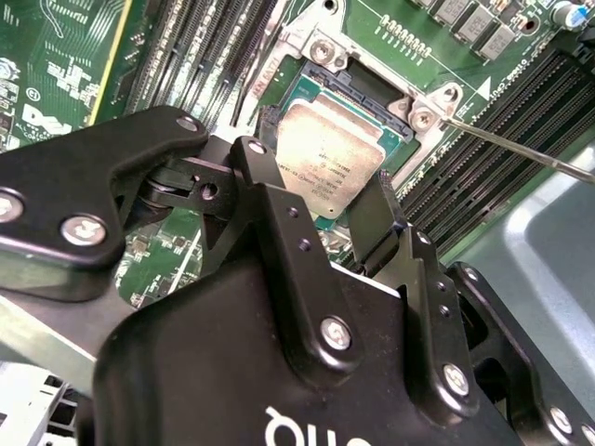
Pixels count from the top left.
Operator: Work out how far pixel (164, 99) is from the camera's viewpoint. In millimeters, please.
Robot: Its depth is about 143 mm.
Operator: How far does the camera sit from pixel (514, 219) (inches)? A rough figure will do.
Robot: Pixel (514, 219) sits about 7 in away.
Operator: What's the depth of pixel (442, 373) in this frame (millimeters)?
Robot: Its depth is about 73 mm.
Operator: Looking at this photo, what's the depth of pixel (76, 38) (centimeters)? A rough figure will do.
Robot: It's about 13 cm away.
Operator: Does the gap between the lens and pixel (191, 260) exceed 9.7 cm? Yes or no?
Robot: yes
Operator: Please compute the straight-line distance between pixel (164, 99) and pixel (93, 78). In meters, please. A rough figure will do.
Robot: Just about 0.03 m.
